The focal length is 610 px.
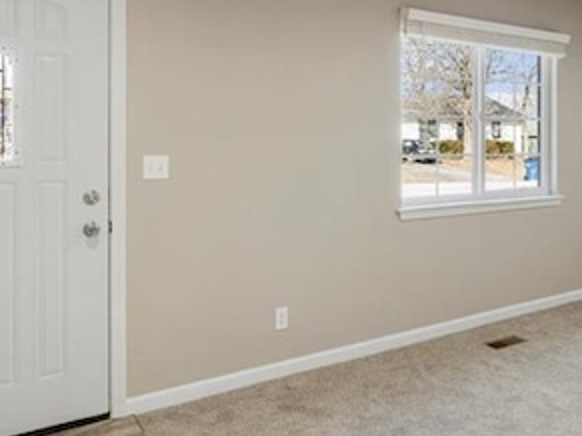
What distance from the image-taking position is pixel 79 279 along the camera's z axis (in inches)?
120

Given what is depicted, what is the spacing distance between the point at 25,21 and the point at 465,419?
2697 millimetres

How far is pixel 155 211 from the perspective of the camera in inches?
125

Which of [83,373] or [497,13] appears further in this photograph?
[497,13]

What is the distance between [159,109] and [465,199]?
225cm

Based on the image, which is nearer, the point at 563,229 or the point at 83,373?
the point at 83,373

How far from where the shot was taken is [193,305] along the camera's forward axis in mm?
3317

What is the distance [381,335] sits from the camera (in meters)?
3.90

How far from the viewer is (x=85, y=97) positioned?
9.75ft

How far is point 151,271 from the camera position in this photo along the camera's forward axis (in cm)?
320

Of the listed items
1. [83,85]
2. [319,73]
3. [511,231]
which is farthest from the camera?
[511,231]

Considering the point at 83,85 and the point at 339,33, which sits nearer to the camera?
the point at 83,85

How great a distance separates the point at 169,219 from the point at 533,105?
3036 mm

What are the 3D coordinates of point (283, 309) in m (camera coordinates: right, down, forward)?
(-0.02, 0.50, 3.57)

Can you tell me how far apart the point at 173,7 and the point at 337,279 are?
1.78m

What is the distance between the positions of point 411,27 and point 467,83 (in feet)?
2.42

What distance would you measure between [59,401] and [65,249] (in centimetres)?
69

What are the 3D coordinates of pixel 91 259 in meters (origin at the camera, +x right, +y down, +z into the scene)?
(-0.91, 0.18, 3.07)

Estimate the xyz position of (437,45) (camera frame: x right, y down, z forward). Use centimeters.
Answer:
(101, -120, 405)

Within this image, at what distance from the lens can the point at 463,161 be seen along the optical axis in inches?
169

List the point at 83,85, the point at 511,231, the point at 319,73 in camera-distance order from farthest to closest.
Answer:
the point at 511,231 → the point at 319,73 → the point at 83,85

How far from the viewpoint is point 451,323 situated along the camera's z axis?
416 cm

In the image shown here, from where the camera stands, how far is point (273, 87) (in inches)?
134
